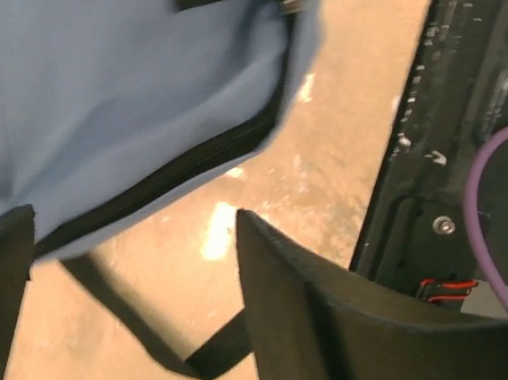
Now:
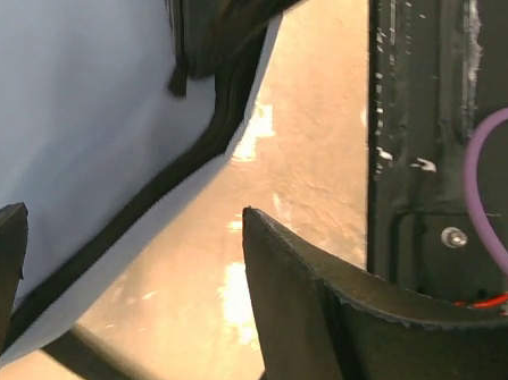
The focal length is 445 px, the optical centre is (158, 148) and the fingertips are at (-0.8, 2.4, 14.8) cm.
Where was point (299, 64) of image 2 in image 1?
[350, 40]
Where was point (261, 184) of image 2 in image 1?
[288, 143]
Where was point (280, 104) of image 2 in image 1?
[323, 75]
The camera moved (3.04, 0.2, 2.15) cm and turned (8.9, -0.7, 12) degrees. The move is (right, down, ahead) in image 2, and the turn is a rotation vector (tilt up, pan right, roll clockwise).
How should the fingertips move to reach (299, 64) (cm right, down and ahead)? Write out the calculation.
In image 1: (350, 40)
Lens distortion: small
With the camera's turn undone = (350, 40) rotated by (-8.9, 0.7, -12) degrees = (331, 74)
Shift in x = 331 - 299 = 32 px
Pixels from centre = 331 - 158 = 173 px
Depth = (focal length × move right - pixels from centre × move ahead) / shift = (445 × 3.04 - 173 × 2.15) / 32 = (1352.8 - 371.95) / 32 = 980.85 / 32 = 30.7 cm
Right of the camera ≈ 9.8 cm
Down from the camera ≈ -5.9 cm
Offset = (right, down, depth) - fingertips = (9.8, -5.9, 30.7) - (-0.8, 2.4, 14.8) = (10.6, -8.3, 15.9) cm
Would closing now pinch that exact spot? no
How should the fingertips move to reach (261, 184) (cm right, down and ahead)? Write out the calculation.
In image 1: (288, 143)
Lens distortion: small
With the camera's turn undone = (288, 143) rotated by (-8.9, 0.7, -12) degrees = (298, 184)
Shift in x = 298 - 261 = 37 px
Pixels from centre = 298 - 158 = 140 px
Depth = (focal length × move right - pixels from centre × move ahead) / shift = (445 × 3.04 - 140 × 2.15) / 37 = (1352.8 - 301) / 37 = 1051.8 / 37 = 28.4 cm
Right of the camera = (x - centre x) × depth / focal length = (261 - 158) × 28.4 / 445 = 6.6 cm
Down from the camera = (y - centre y) × depth / focal length = (184 - 148) × 28.4 / 445 = 2.3 cm
Offset = (right, down, depth) - fingertips = (6.6, 2.3, 28.4) - (-0.8, 2.4, 14.8) = (7.4, -0.1, 13.6) cm
Would closing now pinch that exact spot? no
